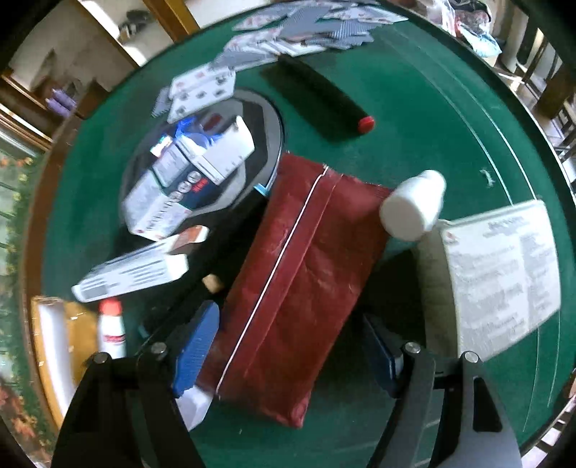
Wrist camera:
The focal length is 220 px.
[request] Which one is deeper in the image, point (316, 322) or point (350, 124)? Tell me briefly.
[reply] Measured from the camera, the farther of point (350, 124) and point (316, 322) is point (350, 124).
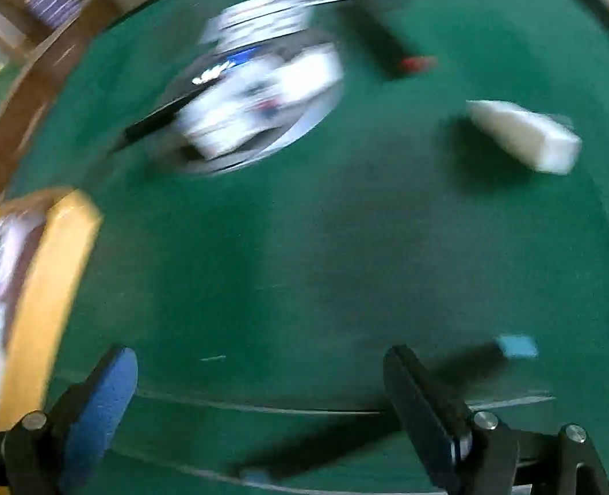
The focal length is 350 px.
[request] Which one is deeper in the image, point (341, 114) or point (526, 195)? Tell me briefly.
[reply] Measured from the camera, the farther of point (526, 195) and point (341, 114) is point (341, 114).
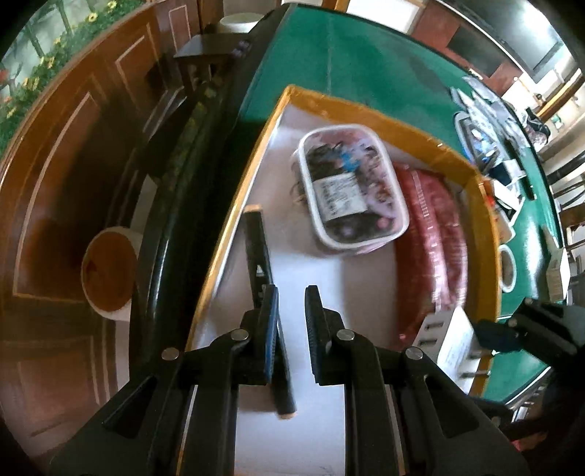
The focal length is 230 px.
[request] Which one is deeper in the image, point (371, 318) or point (316, 297)? Tell me briefly.
[reply] Measured from the camera, the farther of point (316, 297) and point (371, 318) is point (371, 318).
